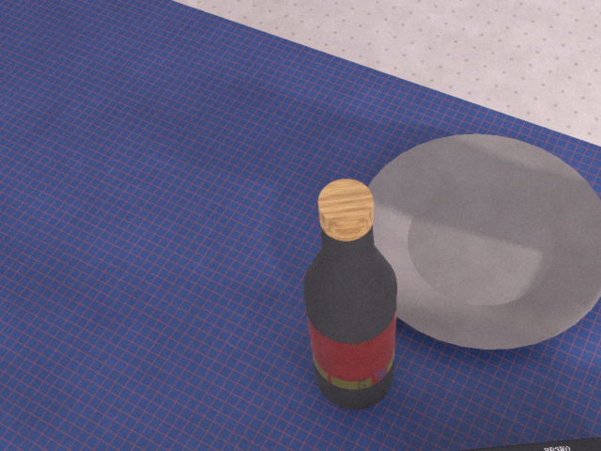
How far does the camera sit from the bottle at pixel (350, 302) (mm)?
500 mm.

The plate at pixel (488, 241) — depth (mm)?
Roughly 696 mm.

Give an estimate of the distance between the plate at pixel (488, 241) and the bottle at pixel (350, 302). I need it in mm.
Estimated: 236 mm.

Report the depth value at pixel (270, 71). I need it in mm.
Close to 828 mm.

